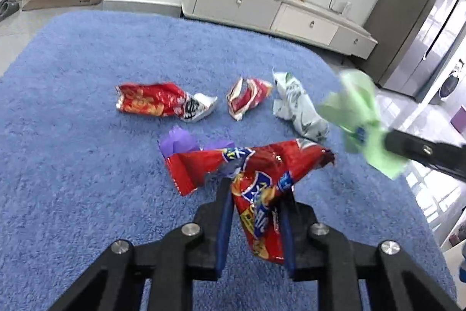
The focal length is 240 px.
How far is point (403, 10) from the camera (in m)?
1.737
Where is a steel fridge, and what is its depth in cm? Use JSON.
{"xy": [431, 26], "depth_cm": 163.6}
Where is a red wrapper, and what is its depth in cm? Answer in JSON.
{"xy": [152, 104], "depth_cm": 22.3}
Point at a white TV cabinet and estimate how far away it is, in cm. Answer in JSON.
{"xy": [278, 10], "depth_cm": 152.5}
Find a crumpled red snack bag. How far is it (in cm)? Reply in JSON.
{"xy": [259, 171], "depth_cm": 10.9}
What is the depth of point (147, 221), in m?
0.162
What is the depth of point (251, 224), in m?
0.104
